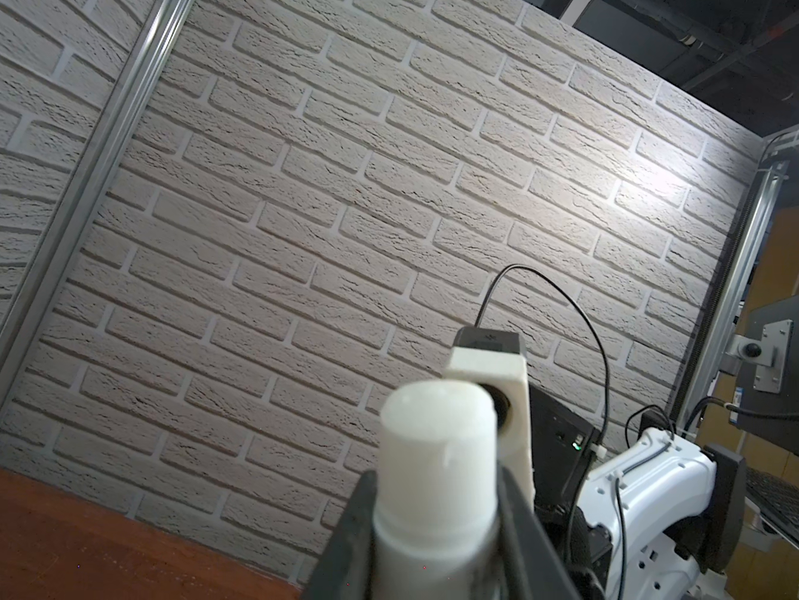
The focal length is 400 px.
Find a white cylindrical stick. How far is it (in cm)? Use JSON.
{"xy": [437, 501], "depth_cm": 7.2}
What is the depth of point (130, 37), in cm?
59.7
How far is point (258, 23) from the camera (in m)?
0.650
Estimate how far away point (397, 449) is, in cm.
7.3
